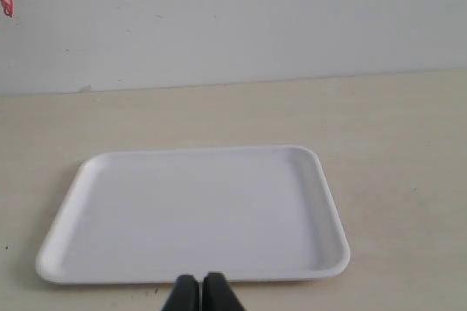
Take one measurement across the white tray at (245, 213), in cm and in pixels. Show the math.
Real size ≈ 26.1 cm
Opposite edges: (55, 220), (336, 211)
Size in the image = √((336 - 55)² + (220 - 211)²) = 281 px
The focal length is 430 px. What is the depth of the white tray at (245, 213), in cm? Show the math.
Depth = focal length · real size / size in the image = 430 · 26.1 / 281 = 39.9 cm
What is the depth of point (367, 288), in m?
0.326
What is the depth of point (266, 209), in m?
0.407
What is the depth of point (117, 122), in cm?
57.8
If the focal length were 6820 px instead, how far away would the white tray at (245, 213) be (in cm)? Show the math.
Depth = focal length · real size / size in the image = 6820 · 26.1 / 281 = 633.5 cm
